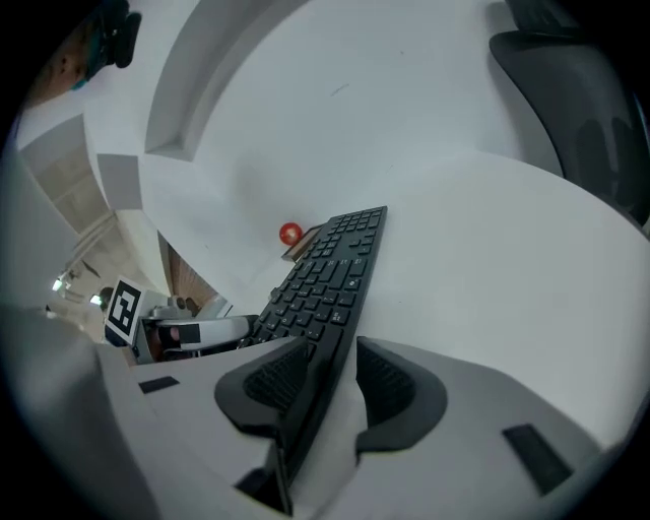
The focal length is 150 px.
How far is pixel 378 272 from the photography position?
0.17 m

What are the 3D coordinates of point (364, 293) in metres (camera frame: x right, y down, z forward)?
(0.037, 0.033, 0.146)

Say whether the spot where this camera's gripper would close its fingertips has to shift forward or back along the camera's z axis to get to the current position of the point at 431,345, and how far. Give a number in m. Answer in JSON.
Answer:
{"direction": "back", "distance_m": 0.019}

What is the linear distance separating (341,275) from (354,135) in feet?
1.23

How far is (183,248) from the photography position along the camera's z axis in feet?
1.99

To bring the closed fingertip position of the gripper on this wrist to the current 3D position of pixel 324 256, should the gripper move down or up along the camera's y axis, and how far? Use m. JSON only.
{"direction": "up", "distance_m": 0.058}

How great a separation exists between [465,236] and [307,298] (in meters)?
0.19

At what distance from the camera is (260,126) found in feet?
1.19

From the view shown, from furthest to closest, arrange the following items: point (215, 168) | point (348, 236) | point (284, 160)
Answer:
1. point (215, 168)
2. point (284, 160)
3. point (348, 236)

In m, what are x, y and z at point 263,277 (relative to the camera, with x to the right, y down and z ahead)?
(-0.224, 0.064, 0.525)

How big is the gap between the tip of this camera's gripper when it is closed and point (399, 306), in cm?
7.7

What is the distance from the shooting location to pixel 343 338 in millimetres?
119

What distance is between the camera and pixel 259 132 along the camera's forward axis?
0.38 m

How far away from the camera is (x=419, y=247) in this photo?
165 mm

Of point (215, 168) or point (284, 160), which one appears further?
point (215, 168)

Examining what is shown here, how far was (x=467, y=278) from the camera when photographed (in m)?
0.10

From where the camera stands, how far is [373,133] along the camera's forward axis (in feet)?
1.02

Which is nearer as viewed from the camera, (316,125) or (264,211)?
(316,125)

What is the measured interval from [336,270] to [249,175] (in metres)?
0.53

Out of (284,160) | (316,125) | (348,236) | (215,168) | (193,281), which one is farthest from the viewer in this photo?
(193,281)

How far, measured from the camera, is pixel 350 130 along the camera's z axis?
0.32 meters

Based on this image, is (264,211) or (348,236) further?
(264,211)

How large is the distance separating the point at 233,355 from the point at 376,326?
0.11 metres

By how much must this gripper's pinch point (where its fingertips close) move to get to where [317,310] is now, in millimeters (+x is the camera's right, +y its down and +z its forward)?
(-2, -2, 45)

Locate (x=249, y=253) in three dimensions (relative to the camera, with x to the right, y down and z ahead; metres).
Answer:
(-0.338, -0.029, 0.636)

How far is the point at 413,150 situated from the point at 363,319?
0.41 m

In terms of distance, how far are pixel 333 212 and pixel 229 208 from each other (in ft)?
1.58
